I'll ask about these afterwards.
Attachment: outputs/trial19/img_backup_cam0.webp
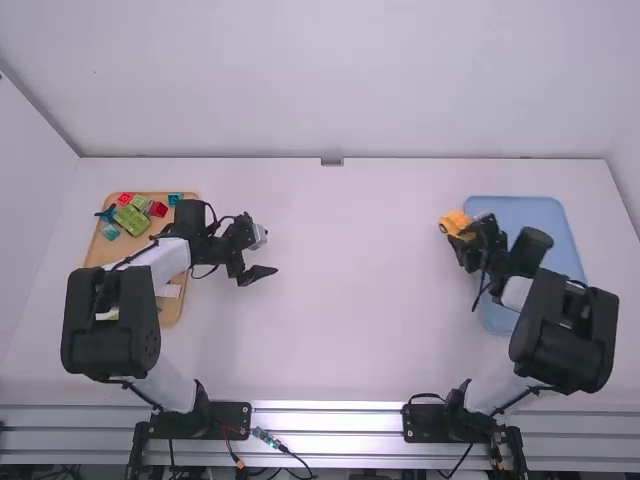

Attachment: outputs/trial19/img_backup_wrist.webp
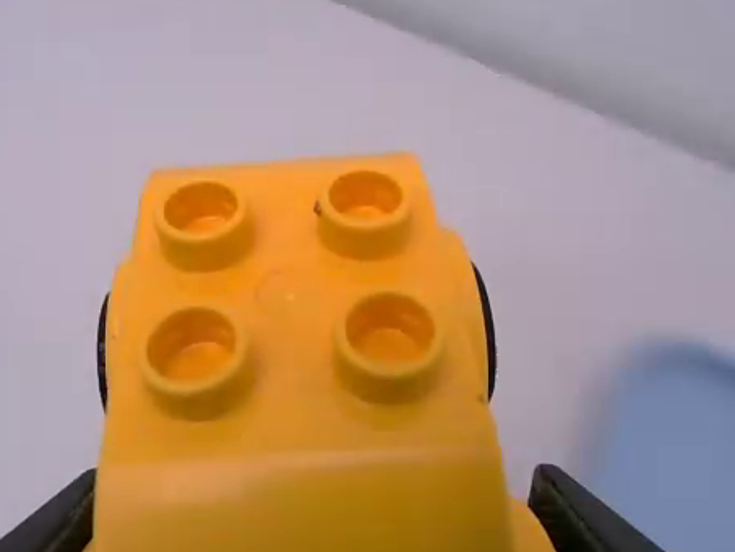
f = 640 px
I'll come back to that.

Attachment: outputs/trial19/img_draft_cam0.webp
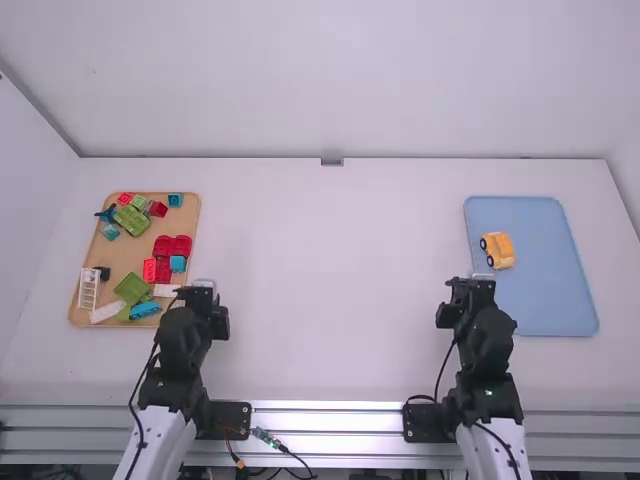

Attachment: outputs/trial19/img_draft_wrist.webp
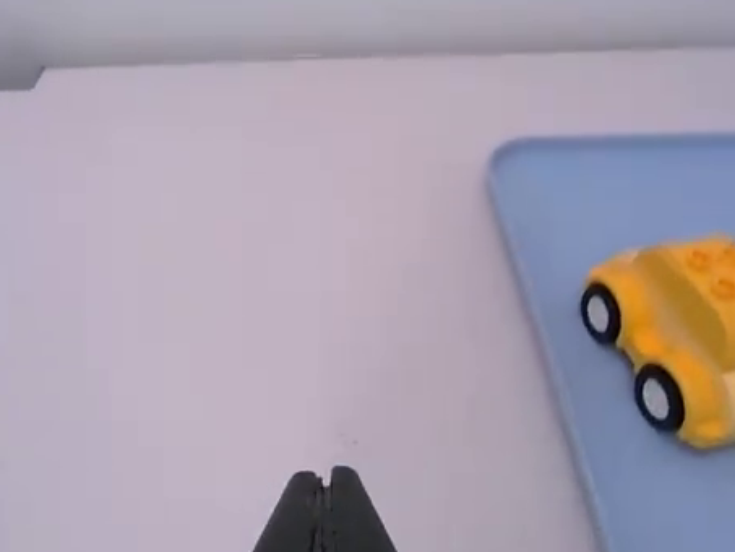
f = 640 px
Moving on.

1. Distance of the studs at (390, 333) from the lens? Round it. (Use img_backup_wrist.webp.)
7 centimeters
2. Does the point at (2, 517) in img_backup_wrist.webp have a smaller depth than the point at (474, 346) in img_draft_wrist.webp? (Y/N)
Y
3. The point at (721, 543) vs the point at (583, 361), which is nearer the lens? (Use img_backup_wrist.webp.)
The point at (721, 543)
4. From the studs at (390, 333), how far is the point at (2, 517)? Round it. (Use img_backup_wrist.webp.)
16 centimeters
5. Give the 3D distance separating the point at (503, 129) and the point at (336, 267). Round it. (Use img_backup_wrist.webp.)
28 centimeters
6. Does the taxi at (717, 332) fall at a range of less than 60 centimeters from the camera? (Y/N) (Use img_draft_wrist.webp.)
Y
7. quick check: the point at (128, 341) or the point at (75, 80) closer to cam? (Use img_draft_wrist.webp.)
The point at (128, 341)
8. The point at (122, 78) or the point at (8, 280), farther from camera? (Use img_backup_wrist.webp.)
The point at (122, 78)
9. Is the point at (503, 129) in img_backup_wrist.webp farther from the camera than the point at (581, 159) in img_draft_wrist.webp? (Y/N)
N
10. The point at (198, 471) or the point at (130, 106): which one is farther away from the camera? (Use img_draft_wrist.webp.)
The point at (130, 106)
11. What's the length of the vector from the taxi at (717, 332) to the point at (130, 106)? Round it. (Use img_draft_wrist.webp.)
40 centimeters
